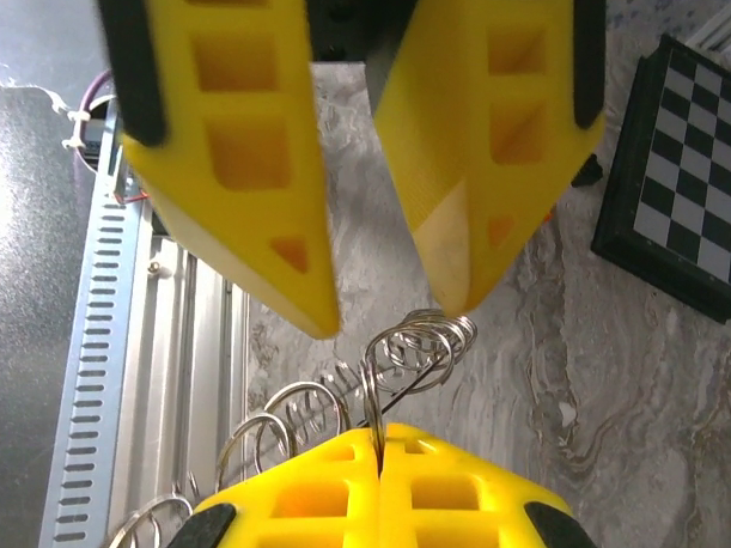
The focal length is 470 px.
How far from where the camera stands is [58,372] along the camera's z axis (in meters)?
0.349

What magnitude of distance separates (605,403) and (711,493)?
13.0 centimetres

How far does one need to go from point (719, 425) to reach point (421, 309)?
1.098 ft

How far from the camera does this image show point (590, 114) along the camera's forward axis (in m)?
0.076

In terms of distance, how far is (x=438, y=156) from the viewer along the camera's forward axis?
83mm

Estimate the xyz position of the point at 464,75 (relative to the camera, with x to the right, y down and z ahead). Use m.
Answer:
(0.015, -0.030, 0.070)

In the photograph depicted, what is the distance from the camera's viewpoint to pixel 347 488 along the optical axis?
0.070 metres

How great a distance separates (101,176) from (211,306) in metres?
0.154

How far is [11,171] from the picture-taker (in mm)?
392

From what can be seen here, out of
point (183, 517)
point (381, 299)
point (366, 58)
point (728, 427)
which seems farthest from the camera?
point (728, 427)

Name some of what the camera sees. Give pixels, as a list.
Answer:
- keyring (410, 352)

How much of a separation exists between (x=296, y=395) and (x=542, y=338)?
9.63 inches

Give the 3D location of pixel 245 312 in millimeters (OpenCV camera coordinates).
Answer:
(-101, 33, 396)

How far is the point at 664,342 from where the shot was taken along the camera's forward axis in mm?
488

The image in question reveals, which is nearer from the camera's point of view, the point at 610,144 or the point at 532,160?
the point at 532,160

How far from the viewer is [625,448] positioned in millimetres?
433

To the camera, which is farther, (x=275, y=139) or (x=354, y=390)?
(x=354, y=390)

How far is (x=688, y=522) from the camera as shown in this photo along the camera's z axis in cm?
42.1
